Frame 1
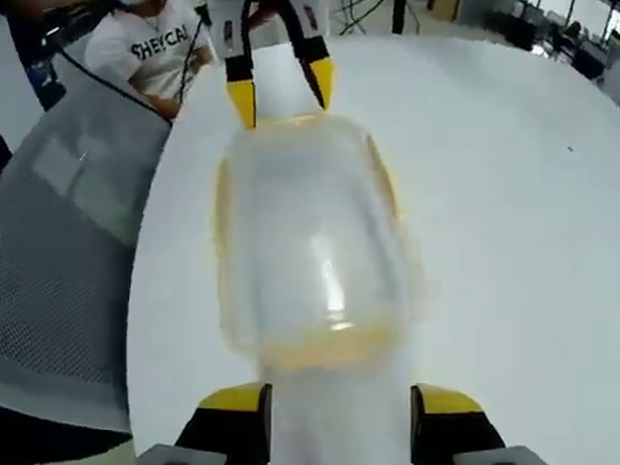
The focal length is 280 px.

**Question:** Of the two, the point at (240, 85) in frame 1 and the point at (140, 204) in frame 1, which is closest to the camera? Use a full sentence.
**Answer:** Between the point at (140, 204) in frame 1 and the point at (240, 85) in frame 1, the nearer to the camera turns out to be the point at (240, 85) in frame 1.

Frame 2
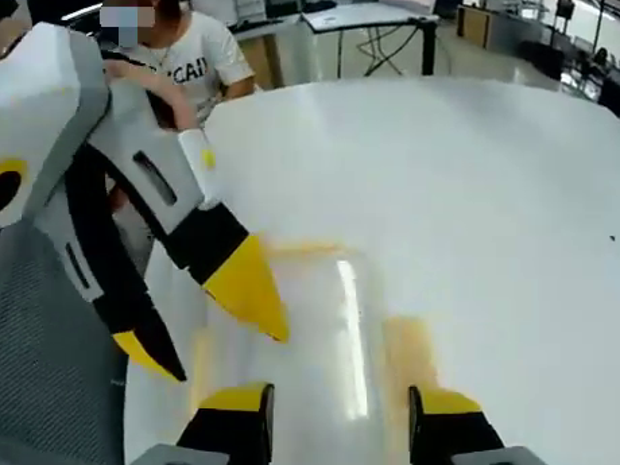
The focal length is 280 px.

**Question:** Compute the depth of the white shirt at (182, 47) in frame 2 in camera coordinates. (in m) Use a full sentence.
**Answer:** The z-distance from the camera to the white shirt at (182, 47) in frame 2 is 0.625 m.

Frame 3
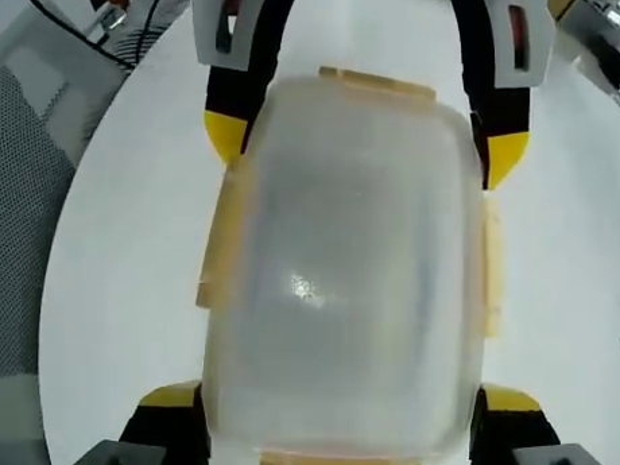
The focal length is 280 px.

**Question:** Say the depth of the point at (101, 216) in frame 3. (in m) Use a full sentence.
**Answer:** The point at (101, 216) in frame 3 has a depth from the camera of 0.181 m.

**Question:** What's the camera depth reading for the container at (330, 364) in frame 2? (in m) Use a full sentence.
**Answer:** The range from the camera to the container at (330, 364) in frame 2 is 0.202 m.

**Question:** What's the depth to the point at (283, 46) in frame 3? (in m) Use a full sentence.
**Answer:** The depth of the point at (283, 46) in frame 3 is 0.237 m.

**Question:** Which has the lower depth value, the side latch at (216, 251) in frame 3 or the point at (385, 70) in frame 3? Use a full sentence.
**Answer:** Of the side latch at (216, 251) in frame 3 and the point at (385, 70) in frame 3, nearest the camera position is the side latch at (216, 251) in frame 3.

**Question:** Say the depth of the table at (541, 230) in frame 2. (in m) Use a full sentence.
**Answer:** By my estimate, the table at (541, 230) in frame 2 is 0.243 m from the camera.

